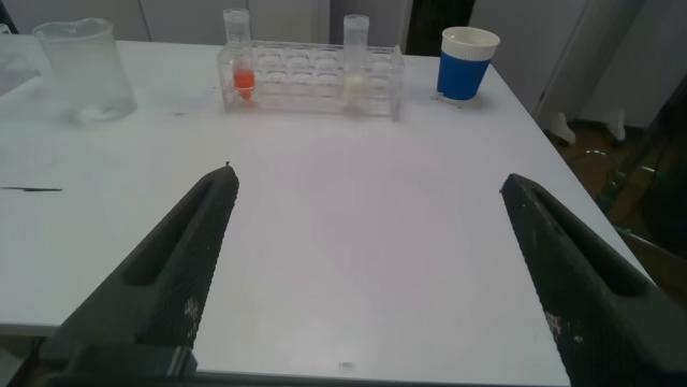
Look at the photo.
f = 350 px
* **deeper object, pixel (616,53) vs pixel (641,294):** Pixel (616,53).
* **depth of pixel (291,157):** 40.8 cm.
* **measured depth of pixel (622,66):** 163.7 cm.
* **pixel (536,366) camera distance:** 24.6 cm.
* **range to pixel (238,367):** 23.8 cm.
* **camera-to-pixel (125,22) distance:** 129.1 cm.
